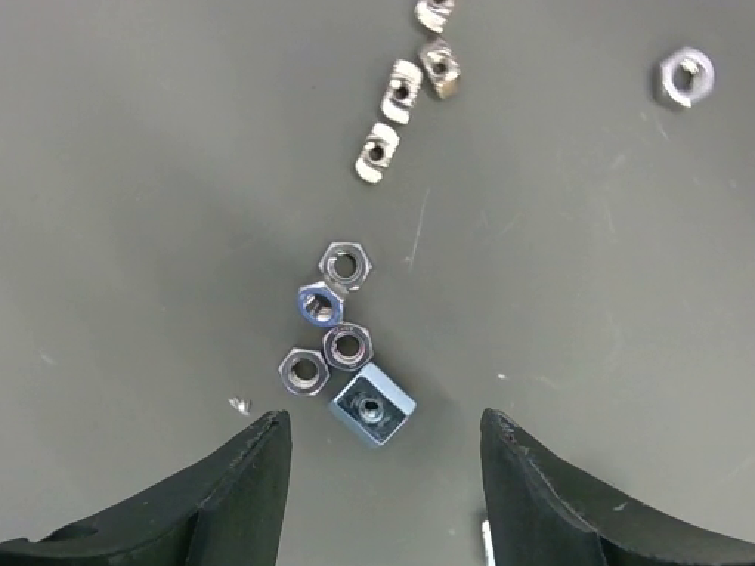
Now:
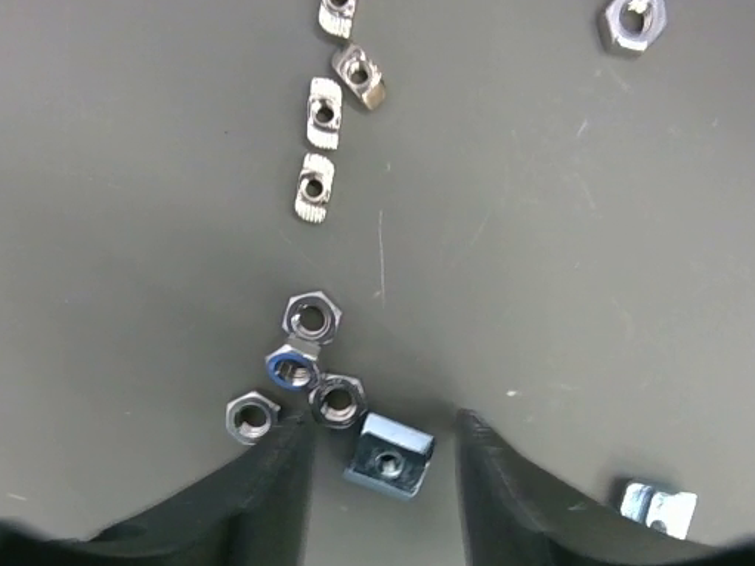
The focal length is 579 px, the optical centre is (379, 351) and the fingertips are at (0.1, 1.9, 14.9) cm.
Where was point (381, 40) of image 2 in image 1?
[468, 42]
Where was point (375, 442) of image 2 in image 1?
[366, 387]
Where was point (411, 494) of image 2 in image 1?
[380, 443]
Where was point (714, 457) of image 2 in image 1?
[668, 475]
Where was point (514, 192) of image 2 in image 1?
[547, 200]
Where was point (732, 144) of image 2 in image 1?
[744, 206]
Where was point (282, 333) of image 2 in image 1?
[318, 271]
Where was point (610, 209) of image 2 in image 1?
[626, 236]
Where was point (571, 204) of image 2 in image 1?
[593, 223]
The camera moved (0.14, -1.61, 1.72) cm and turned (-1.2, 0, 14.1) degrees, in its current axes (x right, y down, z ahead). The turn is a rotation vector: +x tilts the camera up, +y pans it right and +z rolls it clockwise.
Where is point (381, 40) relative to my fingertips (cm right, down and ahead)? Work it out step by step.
In image 1: (468, 42)
Lens distortion: small
Without the rotation = (468, 42) rotated by (1.2, 0, -14.1) degrees = (389, 14)
Shift in y = 14 - 40 = -26 px
Pixels from centre = 14 - 351 = -337 px
Depth = (focal length × move down - pixels from centre × move ahead) / shift = (579 × (-1.61) - (-337) × 1.72) / (-26) = (-932.19 - (-579.64)) / (-26) = -352.55 / (-26) = 13.6 cm
Right of the camera = (x - centre x) × depth / focal length = (381 - 379) × 13.6 / 579 = 0.0 cm
Down from the camera = (y - centre y) × depth / focal length = (40 - 351) × 13.6 / 579 = -7.3 cm
Offset = (right, down, depth) - fingertips = (0.0, -7.3, 13.6) - (0.1, 1.9, 14.9) = (-0.1, -9.2, -1.3) cm
Between the fingers? no
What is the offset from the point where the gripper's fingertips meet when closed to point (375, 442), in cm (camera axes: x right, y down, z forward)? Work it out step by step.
In image 1: (366, 387)
Lens distortion: small
Without the rotation = (366, 387) rotated by (1.2, 0, -14.1) degrees = (374, 377)
Shift in y = 377 - 442 = -65 px
Pixels from centre = 377 - 351 = 26 px
Depth = (focal length × move down - pixels from centre × move ahead) / shift = (579 × (-1.61) - 26 × 1.72) / (-65) = (-932.19 - 44.72) / (-65) = -976.91 / (-65) = 15.0 cm
Right of the camera = (x - centre x) × depth / focal length = (375 - 379) × 15.0 / 579 = -0.1 cm
Down from the camera = (y - centre y) × depth / focal length = (442 - 351) × 15.0 / 579 = 2.4 cm
Offset = (right, down, depth) - fingertips = (-0.1, 2.4, 15.0) - (0.1, 1.9, 14.9) = (-0.2, 0.5, 0.1) cm
Between the fingers? yes
